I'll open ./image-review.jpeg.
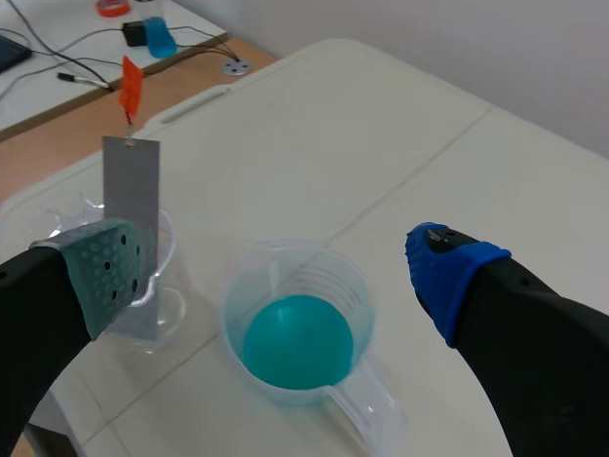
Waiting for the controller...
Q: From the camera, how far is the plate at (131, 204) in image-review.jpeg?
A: Close to 27.2 centimetres.
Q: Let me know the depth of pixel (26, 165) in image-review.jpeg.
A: It's roughly 73.4 centimetres from the lens.
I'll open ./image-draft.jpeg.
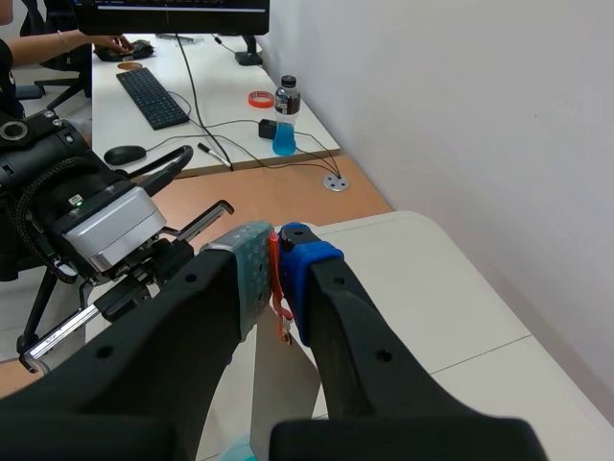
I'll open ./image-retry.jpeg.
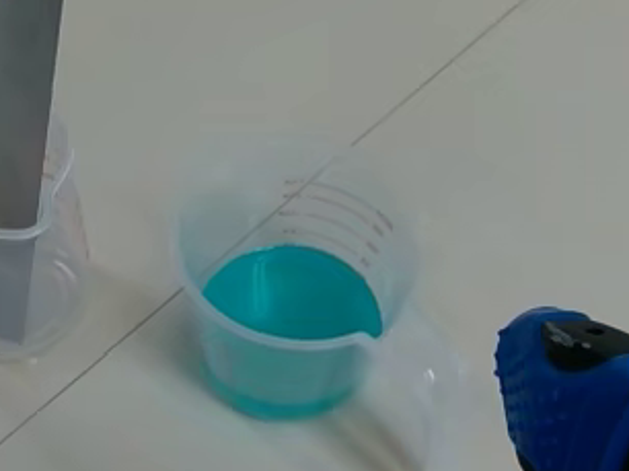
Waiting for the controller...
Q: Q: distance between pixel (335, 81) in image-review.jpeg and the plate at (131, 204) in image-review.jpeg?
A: Roughly 34.4 centimetres in a straight line.
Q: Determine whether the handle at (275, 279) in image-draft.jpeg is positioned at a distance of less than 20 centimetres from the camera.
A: yes
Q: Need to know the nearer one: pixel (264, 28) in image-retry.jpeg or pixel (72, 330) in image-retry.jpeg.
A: pixel (72, 330) in image-retry.jpeg
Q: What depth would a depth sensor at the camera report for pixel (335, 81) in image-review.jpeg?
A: Looks like 51.2 centimetres.
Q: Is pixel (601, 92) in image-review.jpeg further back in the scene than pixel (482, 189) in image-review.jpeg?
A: yes
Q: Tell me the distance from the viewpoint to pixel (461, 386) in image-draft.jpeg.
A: 44.4 centimetres.
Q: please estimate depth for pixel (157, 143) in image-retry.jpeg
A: It's roughly 43.6 centimetres from the lens.
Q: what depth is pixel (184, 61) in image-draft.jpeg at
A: Roughly 146.6 centimetres.
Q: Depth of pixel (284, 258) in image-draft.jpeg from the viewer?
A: Roughly 11.7 centimetres.
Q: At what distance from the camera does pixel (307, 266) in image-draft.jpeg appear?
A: It's about 10.1 centimetres away.
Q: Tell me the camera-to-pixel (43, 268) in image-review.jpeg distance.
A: 8.5 centimetres, roughly.
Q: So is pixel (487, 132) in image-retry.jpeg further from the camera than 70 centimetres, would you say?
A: no
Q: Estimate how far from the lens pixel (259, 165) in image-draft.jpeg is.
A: Maybe 107.3 centimetres.
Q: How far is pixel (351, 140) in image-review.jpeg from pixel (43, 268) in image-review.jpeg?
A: 39.1 centimetres or so.
